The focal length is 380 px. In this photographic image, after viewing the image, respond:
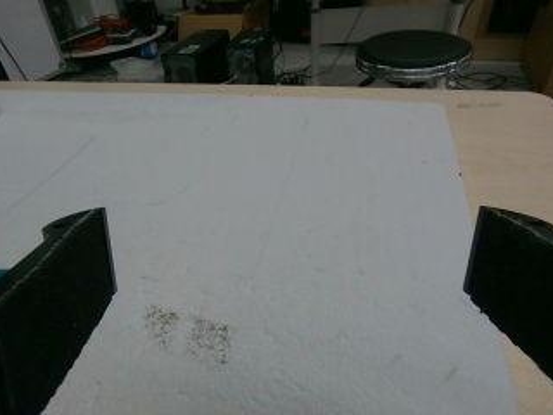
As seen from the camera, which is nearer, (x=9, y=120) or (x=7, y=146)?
(x=7, y=146)

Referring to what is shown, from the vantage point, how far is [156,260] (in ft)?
0.74

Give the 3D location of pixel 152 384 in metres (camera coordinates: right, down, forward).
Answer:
(-0.056, 0.080, 0.166)

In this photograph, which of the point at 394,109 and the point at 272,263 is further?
the point at 394,109

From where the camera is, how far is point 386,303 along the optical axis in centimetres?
19.7

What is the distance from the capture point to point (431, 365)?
17.1cm

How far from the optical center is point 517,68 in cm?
220.1

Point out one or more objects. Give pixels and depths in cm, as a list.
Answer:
- white mat (272,217): 25.4 cm

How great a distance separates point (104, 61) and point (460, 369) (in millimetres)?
3090

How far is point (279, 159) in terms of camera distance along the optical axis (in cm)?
31.0

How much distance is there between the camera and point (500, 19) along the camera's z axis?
2218 millimetres

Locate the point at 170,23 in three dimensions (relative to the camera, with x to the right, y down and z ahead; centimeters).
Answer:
(-88.5, -153.1, 304.9)

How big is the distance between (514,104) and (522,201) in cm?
17.0

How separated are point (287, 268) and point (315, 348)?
0.05 metres

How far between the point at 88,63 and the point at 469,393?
3.10 m

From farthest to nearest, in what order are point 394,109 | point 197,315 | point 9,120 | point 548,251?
point 9,120 > point 394,109 > point 197,315 > point 548,251

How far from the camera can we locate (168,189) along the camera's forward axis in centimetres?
28.5

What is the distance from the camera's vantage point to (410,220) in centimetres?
24.6
